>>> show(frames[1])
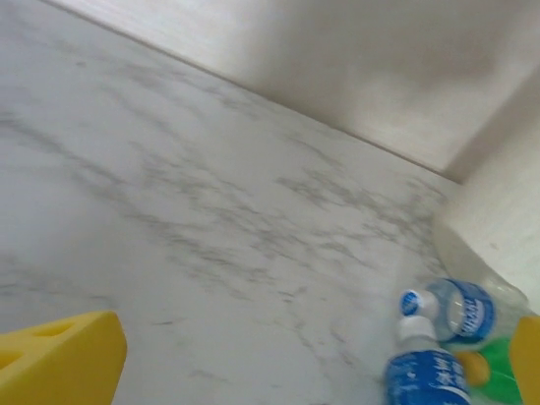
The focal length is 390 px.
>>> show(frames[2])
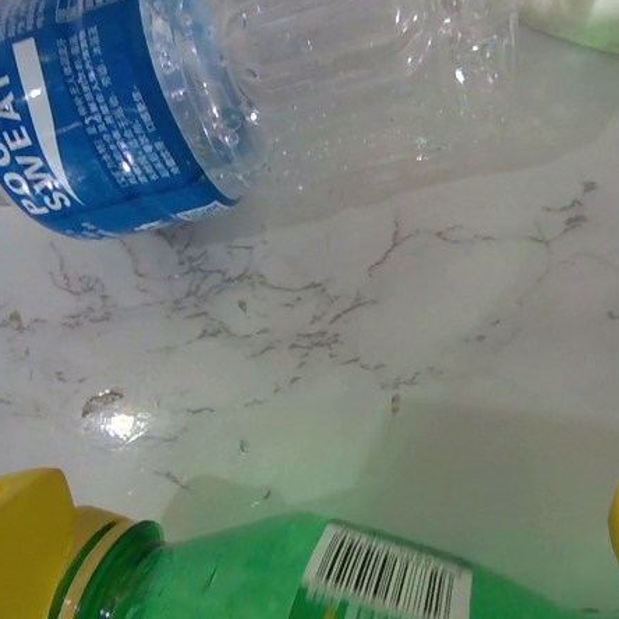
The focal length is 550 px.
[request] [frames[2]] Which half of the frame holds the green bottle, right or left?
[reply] left
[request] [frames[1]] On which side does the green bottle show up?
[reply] right
